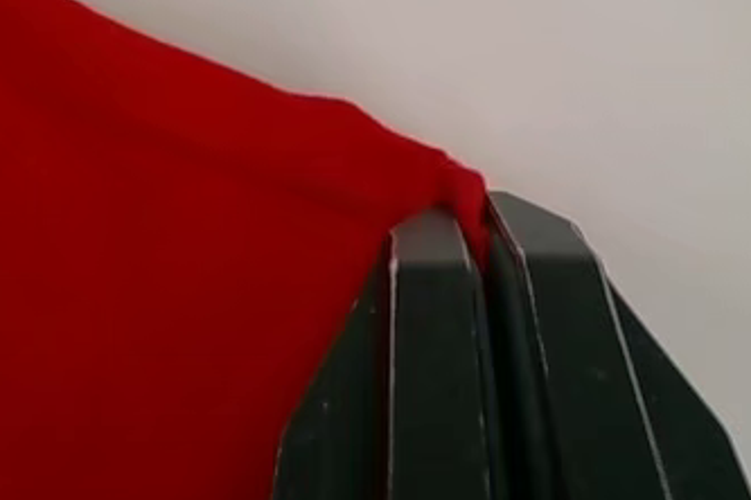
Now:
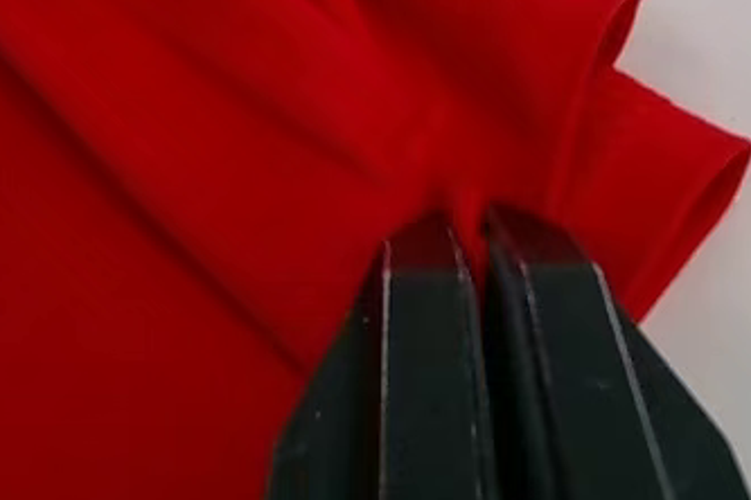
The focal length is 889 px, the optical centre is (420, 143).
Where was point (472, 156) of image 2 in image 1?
moved
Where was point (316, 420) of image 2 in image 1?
on the gripper
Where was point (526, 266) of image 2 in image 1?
on the gripper
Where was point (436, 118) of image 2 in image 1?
moved
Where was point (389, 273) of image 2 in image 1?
on the gripper
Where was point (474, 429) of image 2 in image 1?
on the gripper
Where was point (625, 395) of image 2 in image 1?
on the gripper
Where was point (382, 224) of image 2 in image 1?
moved
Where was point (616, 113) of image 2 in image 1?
moved
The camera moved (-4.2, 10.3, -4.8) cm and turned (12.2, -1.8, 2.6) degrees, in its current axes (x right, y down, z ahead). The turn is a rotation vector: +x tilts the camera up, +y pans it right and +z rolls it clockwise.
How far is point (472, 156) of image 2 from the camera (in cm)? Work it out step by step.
In image 1: it moved, so can't triangulate
Depth: about 10.1 cm
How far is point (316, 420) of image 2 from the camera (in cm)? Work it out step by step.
In image 1: it moves with the camera, so can't triangulate
Depth: about 6.4 cm
